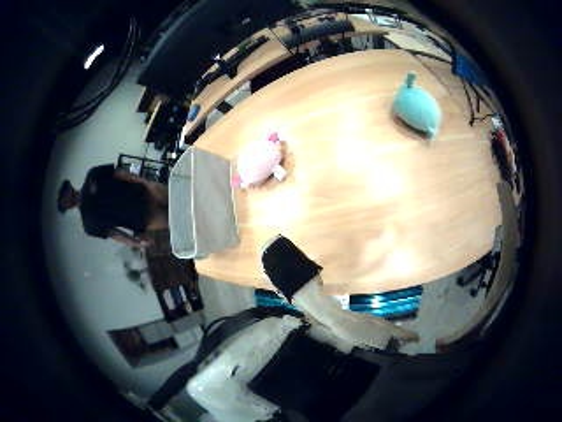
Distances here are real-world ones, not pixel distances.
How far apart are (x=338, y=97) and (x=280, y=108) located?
190 mm

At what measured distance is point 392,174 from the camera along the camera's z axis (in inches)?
8.89

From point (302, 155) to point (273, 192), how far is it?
0.429ft

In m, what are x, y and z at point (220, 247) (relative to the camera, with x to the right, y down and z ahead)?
(-0.173, 0.116, 0.360)

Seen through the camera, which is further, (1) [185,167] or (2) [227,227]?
(1) [185,167]

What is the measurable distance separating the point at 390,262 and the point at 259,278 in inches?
14.46

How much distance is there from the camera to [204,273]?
1.819 ft

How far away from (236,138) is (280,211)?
1.163ft

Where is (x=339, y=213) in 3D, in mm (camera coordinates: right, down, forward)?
(137, 14, 284)

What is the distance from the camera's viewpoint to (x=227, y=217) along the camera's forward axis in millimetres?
410

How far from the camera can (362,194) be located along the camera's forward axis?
10.24 inches

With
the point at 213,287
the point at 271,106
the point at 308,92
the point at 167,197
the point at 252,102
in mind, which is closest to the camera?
the point at 308,92

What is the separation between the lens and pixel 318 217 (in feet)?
1.011

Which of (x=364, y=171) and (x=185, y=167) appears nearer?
(x=364, y=171)

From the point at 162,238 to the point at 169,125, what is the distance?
1.952 meters

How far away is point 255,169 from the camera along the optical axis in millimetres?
310

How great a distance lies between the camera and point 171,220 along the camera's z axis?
42.6 centimetres

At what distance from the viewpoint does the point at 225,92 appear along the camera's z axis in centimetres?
46.0

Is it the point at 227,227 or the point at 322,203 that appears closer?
the point at 322,203

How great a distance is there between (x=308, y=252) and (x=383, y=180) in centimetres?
24.4

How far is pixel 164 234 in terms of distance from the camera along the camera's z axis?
1.642m

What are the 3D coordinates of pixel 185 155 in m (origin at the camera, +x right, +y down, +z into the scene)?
(-0.332, -0.184, 0.386)

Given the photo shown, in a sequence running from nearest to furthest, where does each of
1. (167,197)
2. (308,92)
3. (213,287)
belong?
(308,92)
(167,197)
(213,287)
